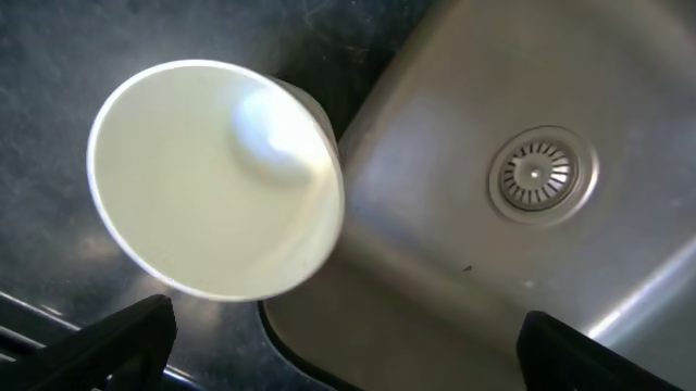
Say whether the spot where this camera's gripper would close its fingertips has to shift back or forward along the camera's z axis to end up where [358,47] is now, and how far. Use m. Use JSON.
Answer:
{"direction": "forward", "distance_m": 0.069}

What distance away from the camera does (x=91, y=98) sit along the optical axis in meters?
0.181

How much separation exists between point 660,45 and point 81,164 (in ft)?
1.531

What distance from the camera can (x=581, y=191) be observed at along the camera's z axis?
382mm

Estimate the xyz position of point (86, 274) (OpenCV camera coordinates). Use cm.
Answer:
(-16.2, 4.7, 22.0)

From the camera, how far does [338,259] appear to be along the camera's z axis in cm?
39.4

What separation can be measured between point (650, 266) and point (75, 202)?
546 mm

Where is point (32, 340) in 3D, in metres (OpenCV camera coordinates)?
(-0.202, 0.091, 0.228)

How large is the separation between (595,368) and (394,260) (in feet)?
1.105

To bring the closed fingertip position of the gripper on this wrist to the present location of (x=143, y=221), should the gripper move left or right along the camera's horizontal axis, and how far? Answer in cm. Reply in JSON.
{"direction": "left", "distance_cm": 6.7}

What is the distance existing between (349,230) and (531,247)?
0.684ft

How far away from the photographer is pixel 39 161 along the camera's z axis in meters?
0.193

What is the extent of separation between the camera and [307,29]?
0.548ft

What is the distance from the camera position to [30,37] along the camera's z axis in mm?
172

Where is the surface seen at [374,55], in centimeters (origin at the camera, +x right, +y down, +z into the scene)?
(1.4, -6.8, 16.9)

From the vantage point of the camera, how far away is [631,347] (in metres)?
0.421

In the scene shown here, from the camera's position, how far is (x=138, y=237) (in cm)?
11.3

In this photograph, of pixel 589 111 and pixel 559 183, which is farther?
pixel 559 183

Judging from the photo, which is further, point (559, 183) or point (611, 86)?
point (559, 183)

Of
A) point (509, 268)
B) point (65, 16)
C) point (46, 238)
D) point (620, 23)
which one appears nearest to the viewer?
point (65, 16)

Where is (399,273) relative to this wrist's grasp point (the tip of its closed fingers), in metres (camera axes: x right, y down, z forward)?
(0.061, 0.054, 0.307)

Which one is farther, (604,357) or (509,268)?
(509,268)

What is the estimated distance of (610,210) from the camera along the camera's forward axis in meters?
0.385

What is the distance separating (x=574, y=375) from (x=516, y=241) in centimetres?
35.8

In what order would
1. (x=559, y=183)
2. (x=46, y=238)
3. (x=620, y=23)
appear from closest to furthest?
(x=46, y=238) → (x=620, y=23) → (x=559, y=183)

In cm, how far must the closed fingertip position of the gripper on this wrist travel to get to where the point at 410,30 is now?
13.1
